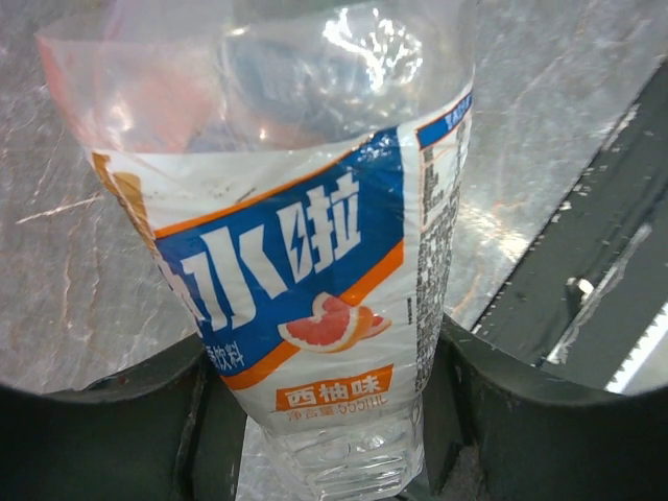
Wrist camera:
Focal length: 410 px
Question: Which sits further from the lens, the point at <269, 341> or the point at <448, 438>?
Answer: The point at <448, 438>.

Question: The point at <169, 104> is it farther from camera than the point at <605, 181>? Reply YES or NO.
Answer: NO.

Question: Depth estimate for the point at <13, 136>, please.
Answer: 303 millimetres.

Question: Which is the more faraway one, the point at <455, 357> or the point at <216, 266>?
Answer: The point at <455, 357>.

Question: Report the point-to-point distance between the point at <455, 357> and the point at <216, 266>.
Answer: 58 millimetres.

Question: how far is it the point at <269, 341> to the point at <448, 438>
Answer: 53 millimetres.

